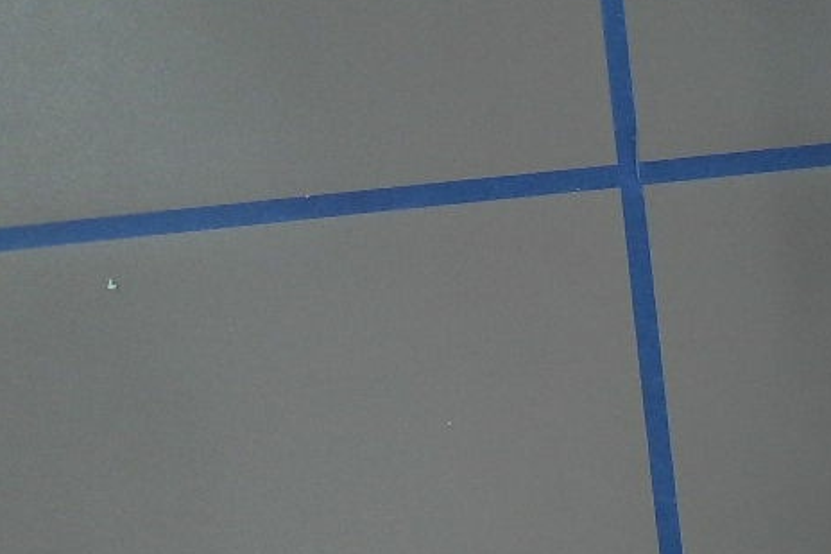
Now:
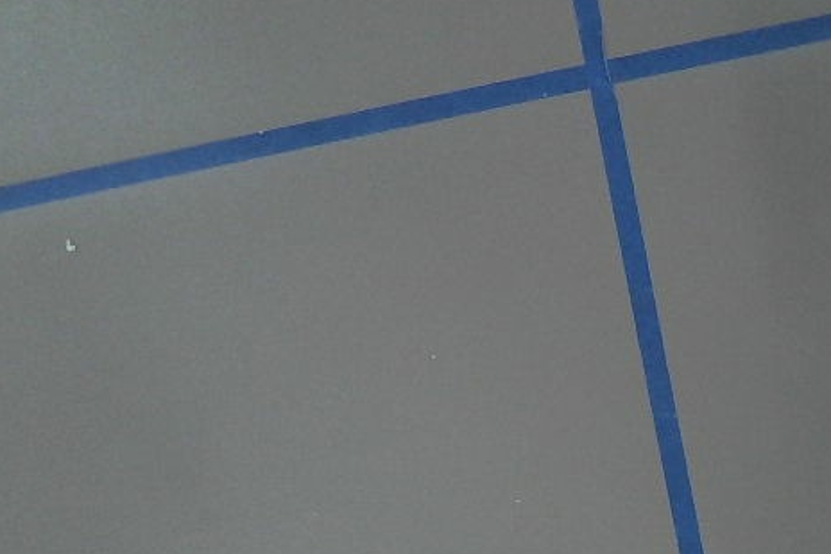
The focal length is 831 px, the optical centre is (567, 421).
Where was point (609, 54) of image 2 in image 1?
[641, 158]
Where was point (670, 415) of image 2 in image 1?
[670, 498]
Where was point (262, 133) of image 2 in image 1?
[308, 197]
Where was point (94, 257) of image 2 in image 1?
[133, 297]
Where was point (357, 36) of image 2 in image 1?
[408, 117]
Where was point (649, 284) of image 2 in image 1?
[660, 372]
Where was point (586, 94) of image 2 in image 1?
[616, 191]
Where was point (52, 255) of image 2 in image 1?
[94, 290]
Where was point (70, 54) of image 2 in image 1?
[135, 106]
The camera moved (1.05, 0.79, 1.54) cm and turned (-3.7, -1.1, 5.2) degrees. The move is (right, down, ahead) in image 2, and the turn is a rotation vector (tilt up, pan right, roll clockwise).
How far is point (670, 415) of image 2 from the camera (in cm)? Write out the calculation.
Match in image 1: (670, 498)
Lens distortion: small
Without the rotation = (670, 498) rotated by (3.7, 1.1, -5.2) degrees = (690, 434)
Shift in x = 690 − 670 = 20 px
Pixels from centre = 690 − 567 = 123 px
Depth = (focal length × move right − pixels from centre × move ahead) / shift = (831 × 1.05 − 123 × 1.54) / 20 = (872.55 − 189.42) / 20 = 683.13 / 20 = 34.2 cm
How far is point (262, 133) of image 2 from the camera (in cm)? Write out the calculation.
Match in image 1: (308, 197)
Lens distortion: small
Without the rotation = (308, 197) rotated by (3.7, 1.1, -5.2) degrees = (299, 164)
Shift in x = 299 − 262 = 37 px
Pixels from centre = 299 − 567 = -268 px
Depth = (focal length × move right − pixels from centre × move ahead) / shift = (831 × 1.05 − (-268) × 1.54) / 37 = (872.55 − (-412.72)) / 37 = 1285.27 / 37 = 34.7 cm
